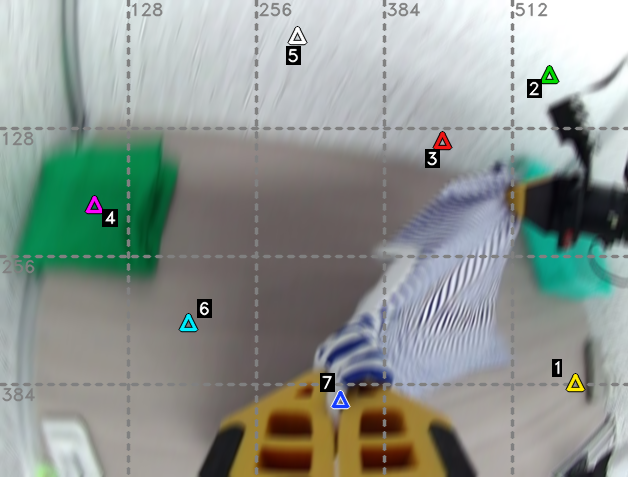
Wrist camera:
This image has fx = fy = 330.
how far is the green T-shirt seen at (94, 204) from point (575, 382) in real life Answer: 99.0 centimeters.
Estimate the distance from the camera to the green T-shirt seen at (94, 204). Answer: 34.6 centimeters.
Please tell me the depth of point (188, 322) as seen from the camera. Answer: 35.7 centimeters.
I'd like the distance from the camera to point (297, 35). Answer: 41.9 centimeters.
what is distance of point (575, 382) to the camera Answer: 52.6 centimeters.
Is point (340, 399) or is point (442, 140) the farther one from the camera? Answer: Point (442, 140).
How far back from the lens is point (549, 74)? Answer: 48.9 centimeters.
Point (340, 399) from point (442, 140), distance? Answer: 65.8 centimeters.
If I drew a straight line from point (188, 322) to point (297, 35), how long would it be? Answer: 41.9 centimeters.
